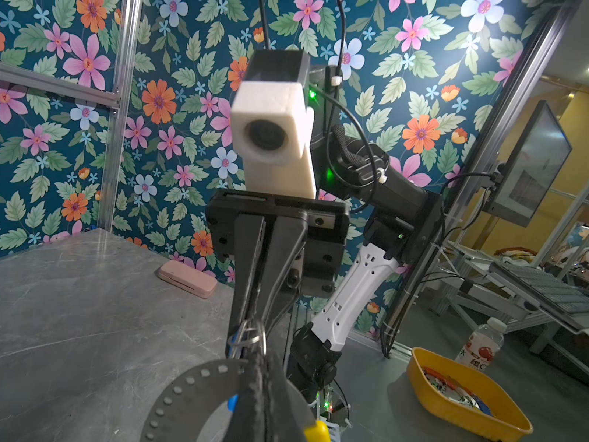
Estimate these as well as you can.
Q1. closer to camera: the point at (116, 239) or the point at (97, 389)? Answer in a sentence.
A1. Between the point at (116, 239) and the point at (97, 389), the one that comes first in depth is the point at (97, 389).

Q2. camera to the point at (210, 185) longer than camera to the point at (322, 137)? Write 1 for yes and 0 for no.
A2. 1

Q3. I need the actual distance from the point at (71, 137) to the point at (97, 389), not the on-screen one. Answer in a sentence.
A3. The estimated distance from the point at (97, 389) to the point at (71, 137) is 61.9 centimeters.

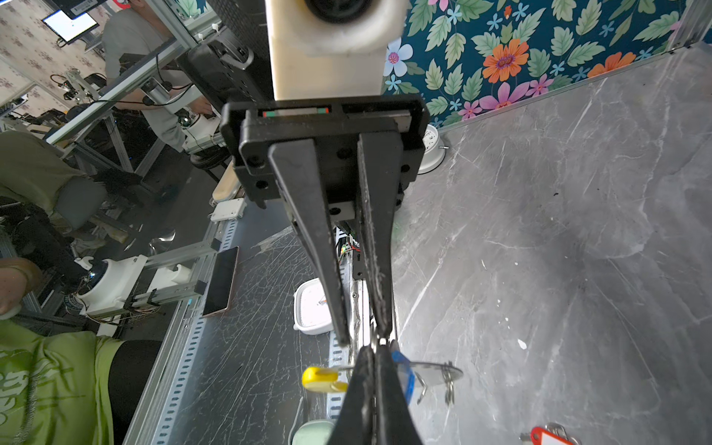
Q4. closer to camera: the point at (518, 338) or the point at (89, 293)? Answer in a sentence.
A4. Between the point at (518, 338) and the point at (89, 293), the one that comes first in depth is the point at (518, 338).

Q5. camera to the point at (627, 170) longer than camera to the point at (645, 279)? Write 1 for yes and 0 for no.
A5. 1

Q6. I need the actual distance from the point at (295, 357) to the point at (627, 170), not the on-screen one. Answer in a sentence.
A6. The estimated distance from the point at (627, 170) to the point at (295, 357) is 68.2 centimeters.

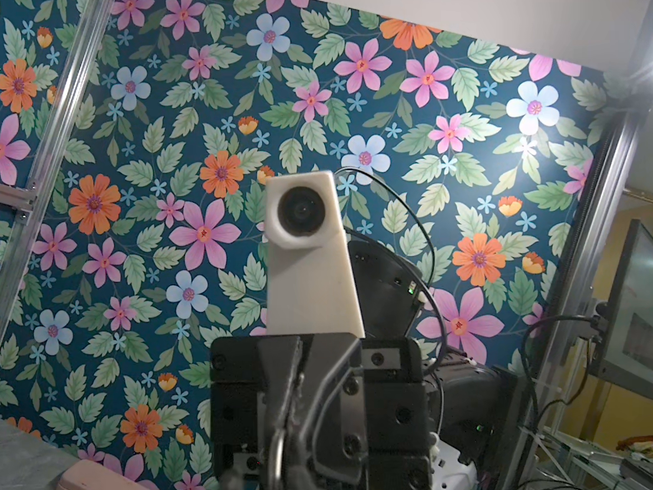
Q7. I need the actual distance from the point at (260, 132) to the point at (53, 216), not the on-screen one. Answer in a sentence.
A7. The estimated distance from the point at (53, 216) to the point at (260, 132) is 46.7 centimeters.

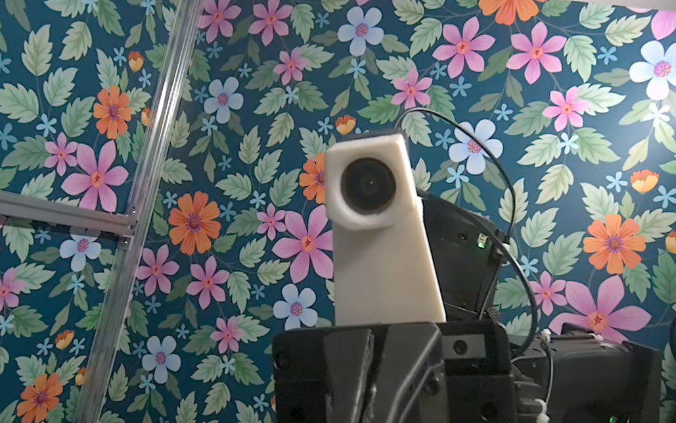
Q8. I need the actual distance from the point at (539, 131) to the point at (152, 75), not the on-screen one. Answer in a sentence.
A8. The estimated distance from the point at (152, 75) to the point at (539, 131) is 73.7 centimeters.

